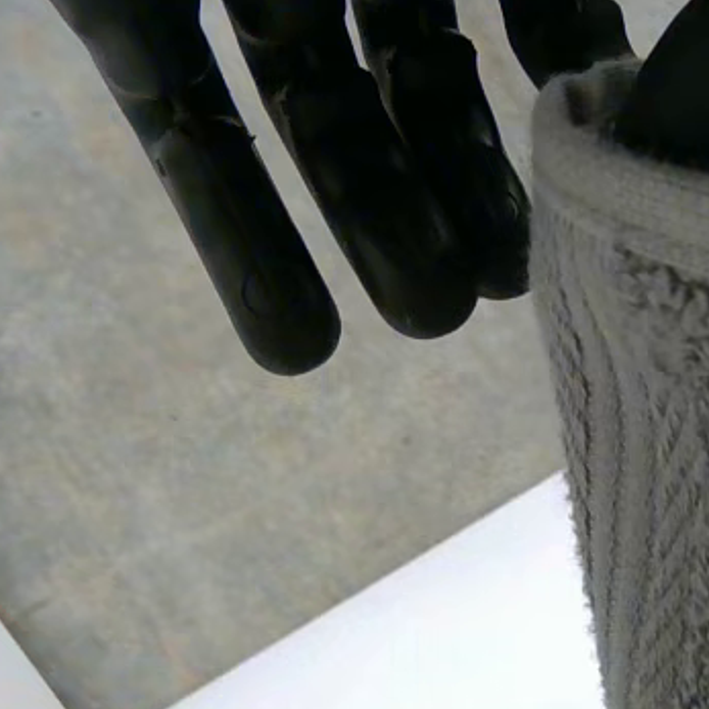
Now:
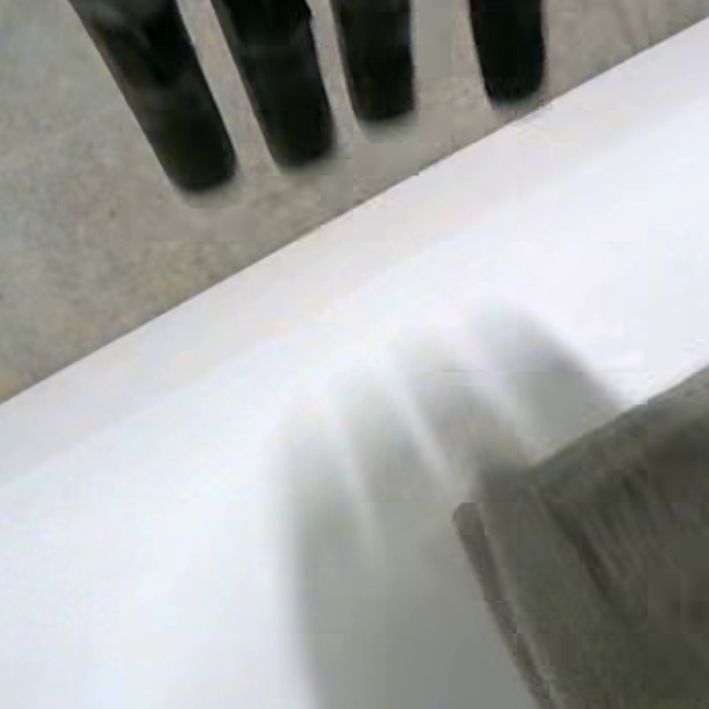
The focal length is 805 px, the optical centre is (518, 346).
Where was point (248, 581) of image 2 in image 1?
out of view
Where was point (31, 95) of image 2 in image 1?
[225, 487]
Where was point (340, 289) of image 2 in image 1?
[425, 634]
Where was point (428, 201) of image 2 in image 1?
[484, 554]
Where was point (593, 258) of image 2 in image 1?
[576, 646]
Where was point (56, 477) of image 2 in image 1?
out of view
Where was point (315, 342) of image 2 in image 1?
[410, 683]
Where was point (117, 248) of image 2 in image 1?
[271, 583]
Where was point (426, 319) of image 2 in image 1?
[478, 678]
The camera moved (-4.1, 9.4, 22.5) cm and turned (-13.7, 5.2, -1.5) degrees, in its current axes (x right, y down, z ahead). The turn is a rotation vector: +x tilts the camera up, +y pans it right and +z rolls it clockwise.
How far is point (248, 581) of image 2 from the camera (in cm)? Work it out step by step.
Match in image 1: out of view, so can't triangulate
Estimated depth ~ 21.0 cm
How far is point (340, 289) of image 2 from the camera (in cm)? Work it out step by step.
Match in image 1: (425, 634)
Lens distortion: small
Without the rotation = (425, 634) rotated by (13.7, -5.2, 1.5) degrees = (352, 430)
Parallax in y = 430 - 289 = 141 px
Pixels from centre = 430 - 346 = 84 px
Depth = (focal length * move down - pixels from centre * move ahead) / parallax = (805 * 9.4 - 84 * 22.5) / 141 = (7567 - 1890) / 141 = 5677 / 141 = 40.3 cm
